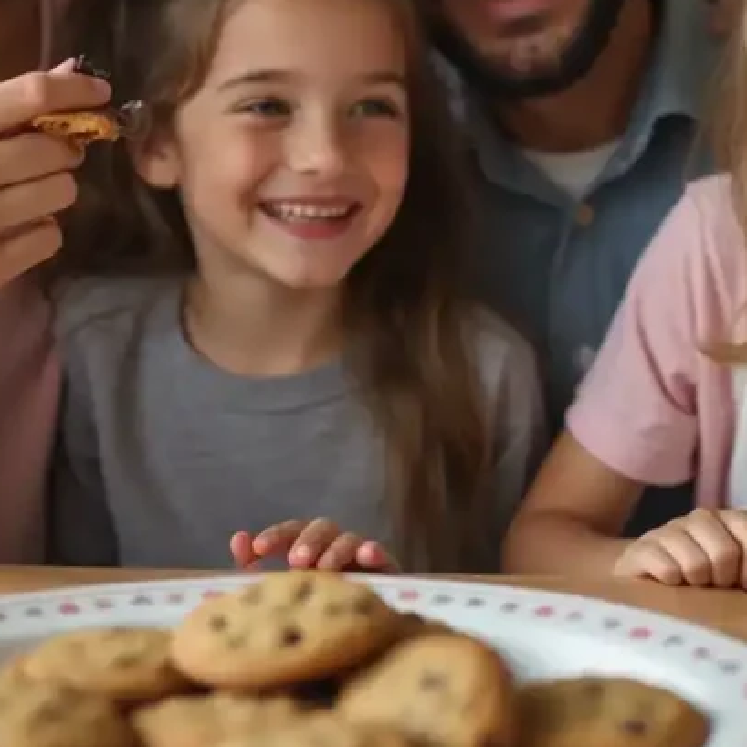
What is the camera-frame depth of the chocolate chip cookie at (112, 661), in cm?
69.3
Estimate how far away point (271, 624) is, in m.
0.690
